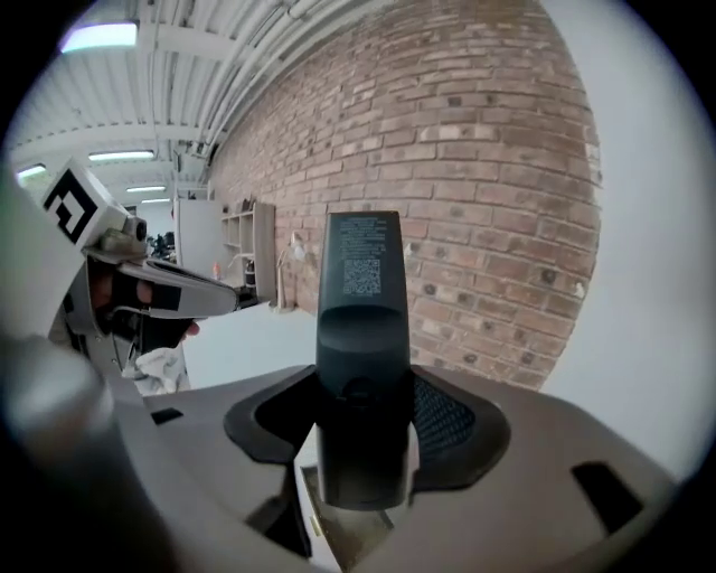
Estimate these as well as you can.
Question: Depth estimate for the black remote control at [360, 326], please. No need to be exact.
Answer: The black remote control at [360, 326] sits 0.09 m from the camera.

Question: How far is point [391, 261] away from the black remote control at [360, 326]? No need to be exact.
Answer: The distance of point [391, 261] from the black remote control at [360, 326] is about 0.04 m.

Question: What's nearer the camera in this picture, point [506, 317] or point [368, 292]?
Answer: In this photo, of point [506, 317] and point [368, 292], the one closer to the camera is point [368, 292].

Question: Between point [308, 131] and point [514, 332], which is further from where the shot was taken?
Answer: Between point [514, 332] and point [308, 131], the greater distance from the camera belongs to point [308, 131].

